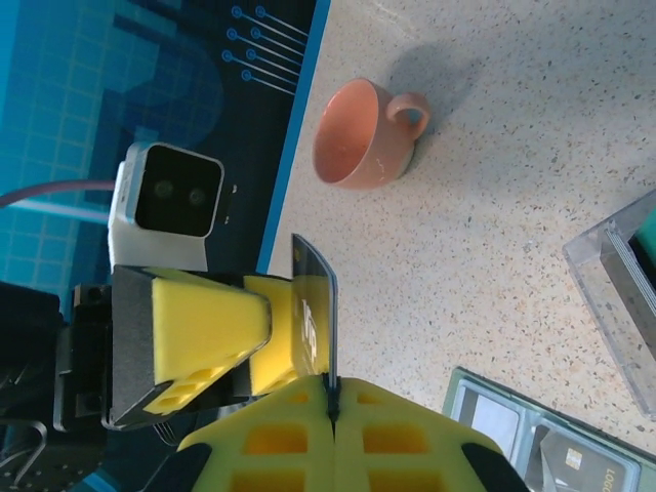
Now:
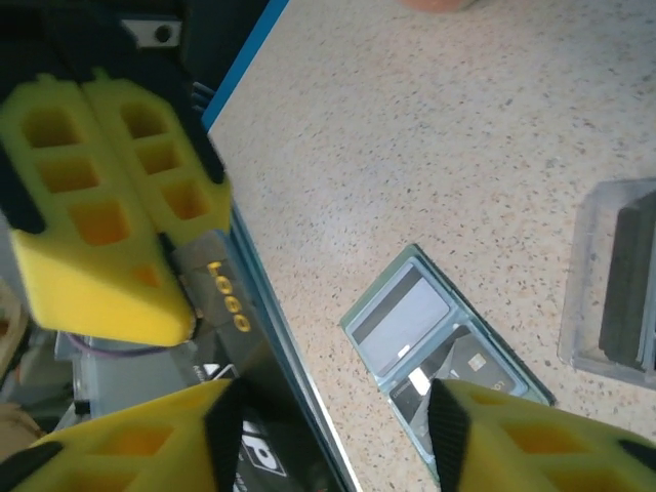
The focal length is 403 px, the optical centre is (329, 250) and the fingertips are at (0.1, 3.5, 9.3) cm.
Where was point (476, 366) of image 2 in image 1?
[575, 464]
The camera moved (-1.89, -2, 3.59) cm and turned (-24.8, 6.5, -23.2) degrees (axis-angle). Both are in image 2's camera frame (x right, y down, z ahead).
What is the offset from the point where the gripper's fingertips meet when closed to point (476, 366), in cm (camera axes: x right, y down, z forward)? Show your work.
Same point in image 1: (575, 464)
Lens distortion: small
Without the rotation = (575, 464) rotated by (24.8, -6.5, 23.2) degrees = (435, 325)
Disparity in x = 435 - 476 = -41 px
Pixels from centre = 435 - 329 = 106 px
Depth = (focal length * move right - pixels from centre * move ahead) / disparity = (403 * (-1.89) - 106 * 3.59) / (-41) = (-761.67 - 380.54) / (-41) = -1142.21 / (-41) = 27.9 cm
Right of the camera = (x - centre x) * depth / focal length = (476 - 329) * 27.9 / 403 = 10.2 cm
Down from the camera = (y - centre y) * depth / focal length = (366 - 250) * 27.9 / 403 = 8.0 cm
From the fingertips = (right, down, depth) - fingertips = (10.2, 8.0, 27.9) - (0.1, 3.5, 9.3) = (10.1, 4.5, 18.6) cm
Would the fingertips close on that exact spot? no
